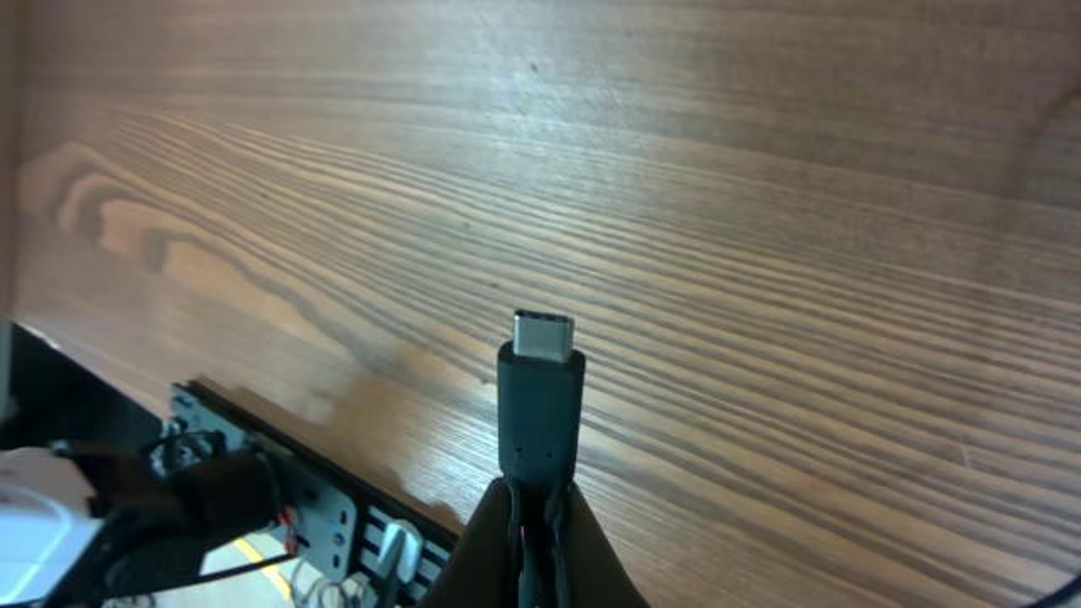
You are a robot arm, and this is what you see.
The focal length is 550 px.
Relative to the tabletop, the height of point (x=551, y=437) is 21 centimeters.
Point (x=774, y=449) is 0 centimeters above the tabletop.
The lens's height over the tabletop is 29 centimeters.
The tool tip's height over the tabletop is 21 centimeters.
